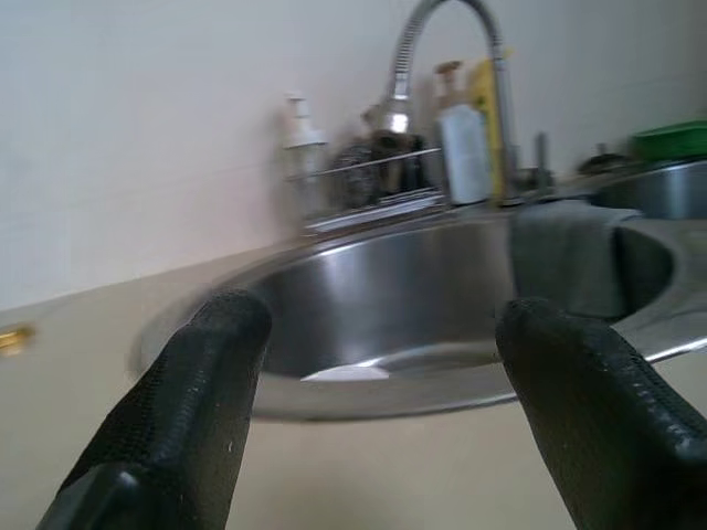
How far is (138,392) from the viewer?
6.5 cm

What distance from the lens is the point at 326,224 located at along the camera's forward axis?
0.57 metres

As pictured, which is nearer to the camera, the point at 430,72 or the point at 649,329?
the point at 649,329

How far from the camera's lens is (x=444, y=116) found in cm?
60.1

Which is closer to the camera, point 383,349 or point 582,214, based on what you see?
point 582,214

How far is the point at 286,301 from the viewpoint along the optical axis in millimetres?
498

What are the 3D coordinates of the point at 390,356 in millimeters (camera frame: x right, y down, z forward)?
(45, 114, 566)

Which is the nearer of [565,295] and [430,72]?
[565,295]

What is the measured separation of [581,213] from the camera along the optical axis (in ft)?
1.47

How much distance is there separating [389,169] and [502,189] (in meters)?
0.15

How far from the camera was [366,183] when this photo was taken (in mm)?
584

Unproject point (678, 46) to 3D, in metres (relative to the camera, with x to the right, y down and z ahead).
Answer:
(0.591, -0.400, 0.813)

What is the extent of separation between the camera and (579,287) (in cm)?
43.9

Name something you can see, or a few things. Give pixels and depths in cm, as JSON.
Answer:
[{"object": "tap", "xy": [398, 88], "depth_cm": 40.0}]

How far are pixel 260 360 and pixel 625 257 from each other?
0.38 m

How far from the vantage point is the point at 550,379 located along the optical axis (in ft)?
0.26

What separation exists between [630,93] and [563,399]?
0.91 meters

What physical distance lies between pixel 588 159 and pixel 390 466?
2.463 feet
